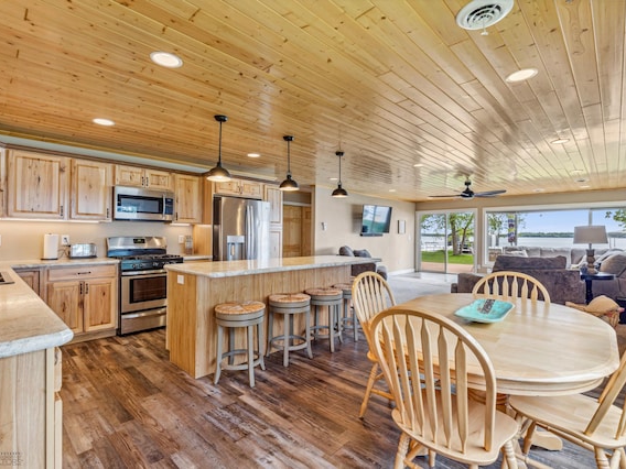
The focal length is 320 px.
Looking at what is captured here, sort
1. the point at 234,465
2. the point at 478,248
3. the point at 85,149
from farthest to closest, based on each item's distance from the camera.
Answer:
the point at 478,248 > the point at 85,149 > the point at 234,465

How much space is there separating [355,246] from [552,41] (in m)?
6.94

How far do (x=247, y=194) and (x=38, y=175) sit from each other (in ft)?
8.84

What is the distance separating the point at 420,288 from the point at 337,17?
689cm

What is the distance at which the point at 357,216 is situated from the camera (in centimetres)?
862

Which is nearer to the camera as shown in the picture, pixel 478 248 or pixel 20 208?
pixel 20 208

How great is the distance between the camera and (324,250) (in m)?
7.80

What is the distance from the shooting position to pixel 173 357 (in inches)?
126

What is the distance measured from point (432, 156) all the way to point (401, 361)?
3.95 meters

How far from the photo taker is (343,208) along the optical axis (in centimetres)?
826

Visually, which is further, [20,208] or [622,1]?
[20,208]

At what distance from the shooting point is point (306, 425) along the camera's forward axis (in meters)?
2.19

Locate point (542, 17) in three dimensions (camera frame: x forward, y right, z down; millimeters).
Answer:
(1680, 1181, -1119)

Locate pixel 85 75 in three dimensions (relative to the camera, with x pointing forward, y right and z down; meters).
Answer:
(2.34, -1.65, -1.16)

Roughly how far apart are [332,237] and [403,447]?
6.55 metres

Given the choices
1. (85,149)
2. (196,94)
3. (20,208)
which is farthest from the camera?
(85,149)

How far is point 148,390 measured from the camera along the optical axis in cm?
264

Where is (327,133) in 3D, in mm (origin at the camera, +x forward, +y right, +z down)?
(3635, 167, -1128)

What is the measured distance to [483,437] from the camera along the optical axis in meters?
1.31

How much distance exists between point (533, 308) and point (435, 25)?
194 cm

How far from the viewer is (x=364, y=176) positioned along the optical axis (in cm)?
630

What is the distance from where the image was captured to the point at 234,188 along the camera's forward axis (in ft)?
17.1

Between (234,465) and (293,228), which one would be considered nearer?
(234,465)
